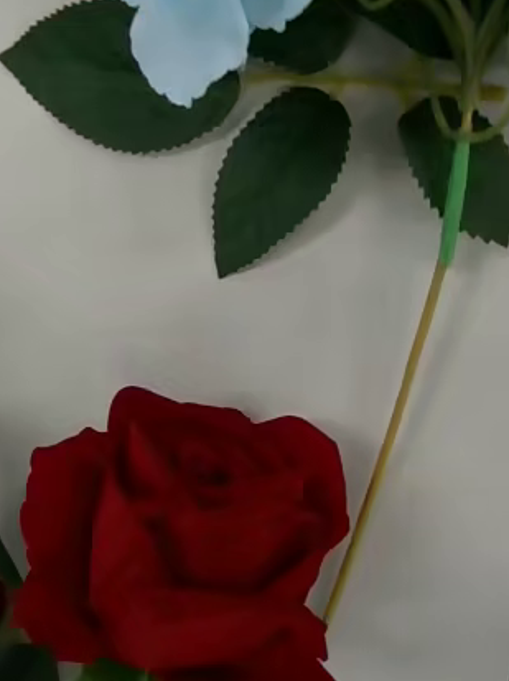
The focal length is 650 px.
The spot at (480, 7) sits 0.151 meters from the camera.
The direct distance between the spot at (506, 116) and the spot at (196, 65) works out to 0.078 meters.
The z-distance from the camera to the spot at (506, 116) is 0.159 meters.
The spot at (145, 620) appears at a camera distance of 0.144 meters.
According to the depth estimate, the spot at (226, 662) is 0.154 meters from the camera.
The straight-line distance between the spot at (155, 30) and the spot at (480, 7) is 0.076 meters.
